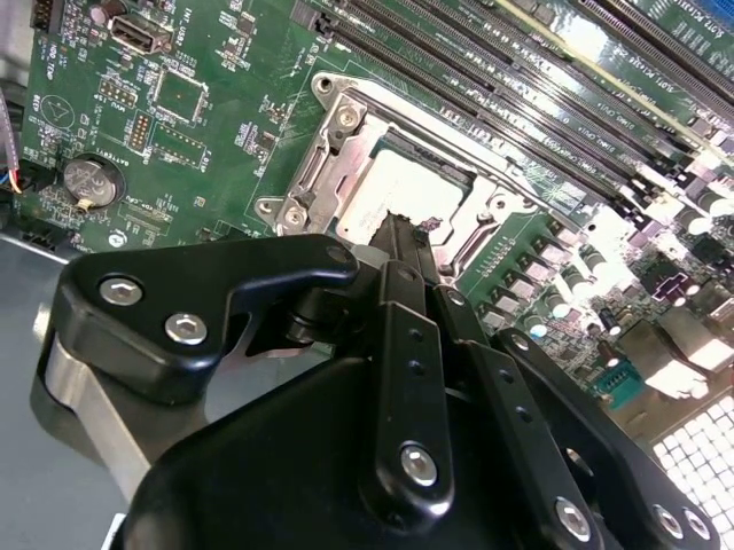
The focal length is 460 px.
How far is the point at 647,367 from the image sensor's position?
208mm

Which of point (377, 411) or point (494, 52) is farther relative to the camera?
point (494, 52)

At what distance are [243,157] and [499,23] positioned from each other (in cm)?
10.5

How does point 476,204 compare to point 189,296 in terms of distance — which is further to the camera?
point 476,204

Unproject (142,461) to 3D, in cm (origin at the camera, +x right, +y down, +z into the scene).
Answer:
(-3.1, 2.6, 6.2)

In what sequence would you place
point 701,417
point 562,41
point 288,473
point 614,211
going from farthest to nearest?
point 701,417, point 614,211, point 562,41, point 288,473

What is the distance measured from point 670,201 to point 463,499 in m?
0.152

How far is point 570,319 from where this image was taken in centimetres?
22.1

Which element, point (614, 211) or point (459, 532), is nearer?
point (459, 532)

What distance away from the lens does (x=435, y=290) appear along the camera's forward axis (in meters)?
0.125

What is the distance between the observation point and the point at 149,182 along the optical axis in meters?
0.186

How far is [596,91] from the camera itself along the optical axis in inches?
6.37

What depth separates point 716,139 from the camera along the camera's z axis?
0.171 m

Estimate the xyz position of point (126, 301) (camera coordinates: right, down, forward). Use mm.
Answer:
(-38, 5, 71)

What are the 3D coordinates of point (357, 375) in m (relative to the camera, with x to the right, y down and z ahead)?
(-0.002, 0.019, 0.084)

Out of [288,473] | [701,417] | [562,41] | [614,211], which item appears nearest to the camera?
[288,473]

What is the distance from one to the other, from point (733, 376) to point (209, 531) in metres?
0.232

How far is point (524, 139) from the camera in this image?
17.0 cm

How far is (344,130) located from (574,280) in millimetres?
122

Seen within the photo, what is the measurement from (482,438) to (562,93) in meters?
0.132

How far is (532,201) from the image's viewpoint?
0.188 meters

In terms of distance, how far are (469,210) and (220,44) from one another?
0.363 ft

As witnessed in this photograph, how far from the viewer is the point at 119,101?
0.168 meters
